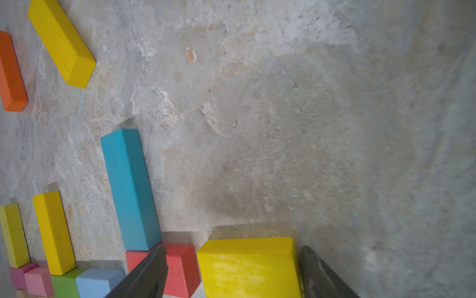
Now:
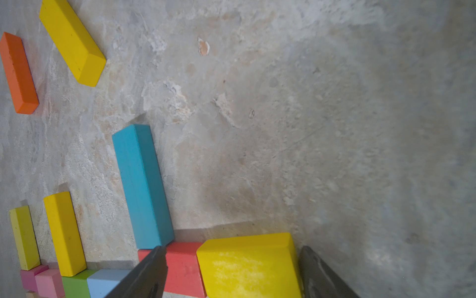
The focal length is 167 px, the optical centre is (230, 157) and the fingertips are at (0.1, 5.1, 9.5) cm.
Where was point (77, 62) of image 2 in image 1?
[66, 64]
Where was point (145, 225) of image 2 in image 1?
[132, 227]
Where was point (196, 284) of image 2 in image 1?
[180, 286]
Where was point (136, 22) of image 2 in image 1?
[125, 26]
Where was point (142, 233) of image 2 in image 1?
[130, 234]
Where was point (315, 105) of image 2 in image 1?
[293, 119]
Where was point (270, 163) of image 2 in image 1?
[251, 171]
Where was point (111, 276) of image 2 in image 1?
[100, 275]
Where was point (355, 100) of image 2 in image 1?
[329, 115]
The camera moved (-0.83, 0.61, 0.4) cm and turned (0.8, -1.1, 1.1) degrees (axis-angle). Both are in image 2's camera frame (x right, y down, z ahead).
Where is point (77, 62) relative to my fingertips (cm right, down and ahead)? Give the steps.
Same point in image 1: (66, 64)
Lens distortion: small, but non-square pixels can throw off triangulation
Estimated depth ≈ 14.8 cm
Right of the camera ≈ -13.5 cm
Down from the camera ≈ -7.9 cm
From the fingertips = (right, down, depth) − fingertips = (-13.5, -7.9, 14.8) − (0.1, 5.1, 9.5) = (-13.6, -13.0, 5.3) cm
Would closing now pinch that exact spot? no
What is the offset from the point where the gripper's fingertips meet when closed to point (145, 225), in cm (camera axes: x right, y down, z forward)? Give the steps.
Same point in image 1: (132, 227)
Lens distortion: small
Corrected for the turn = (132, 227) rotated by (-0.8, 1.1, -1.1) degrees = (137, 231)
Disparity in x = 137 − 145 = -8 px, too small to triangulate
Estimated depth ≈ 13.0 cm
Right of the camera ≈ -6.6 cm
Down from the camera ≈ 4.9 cm
From the fingertips = (right, down, depth) − fingertips = (-6.6, 4.9, 13.0) − (0.1, 5.1, 9.5) = (-6.7, -0.2, 3.5) cm
Would closing now pinch that exact spot? no
